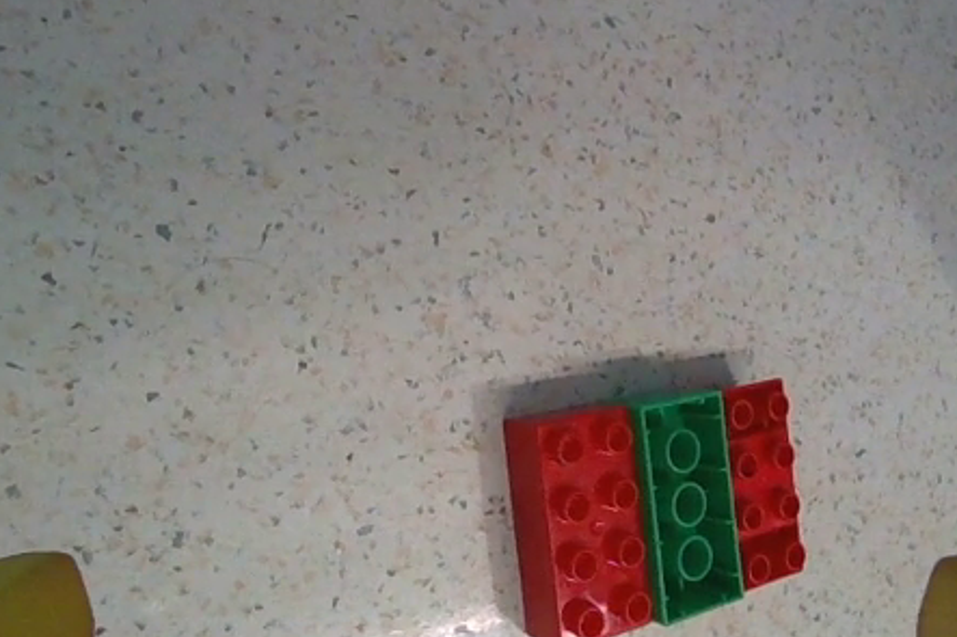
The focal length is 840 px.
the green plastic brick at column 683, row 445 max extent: 63 millimetres.
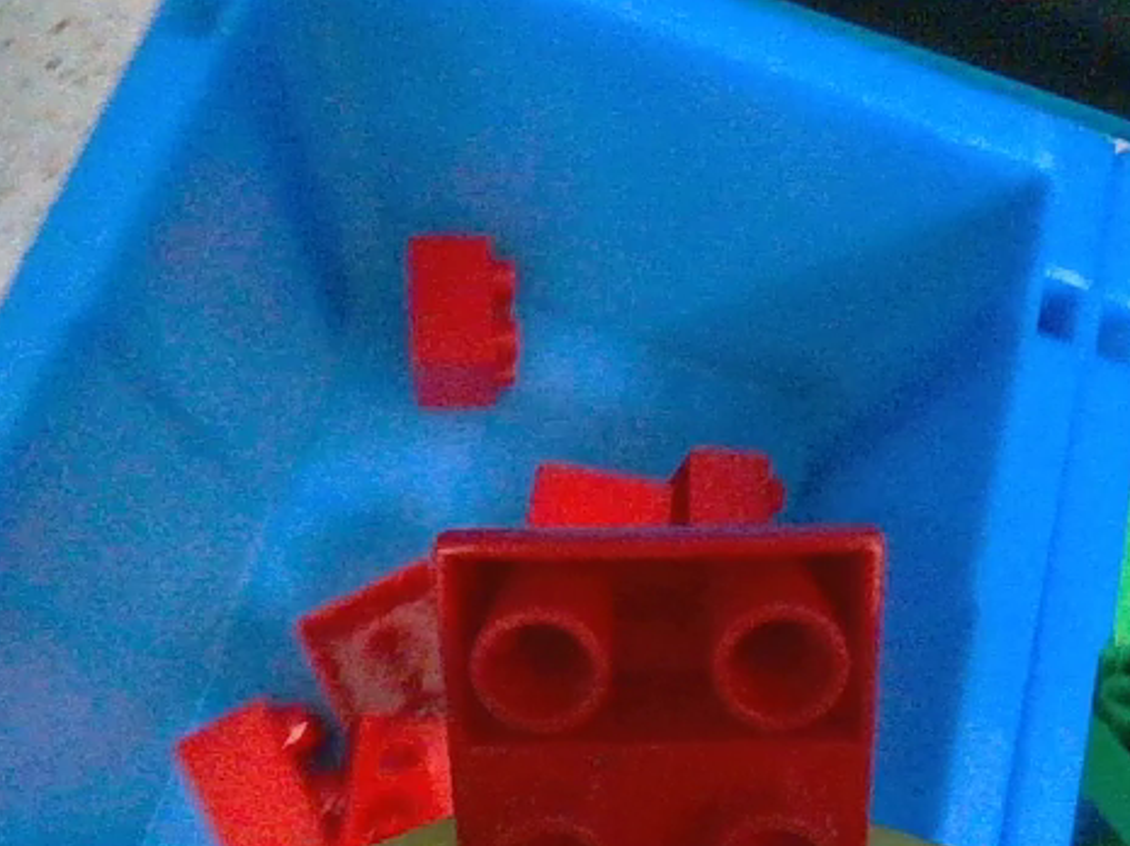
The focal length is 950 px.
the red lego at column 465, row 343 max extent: 41 millimetres.
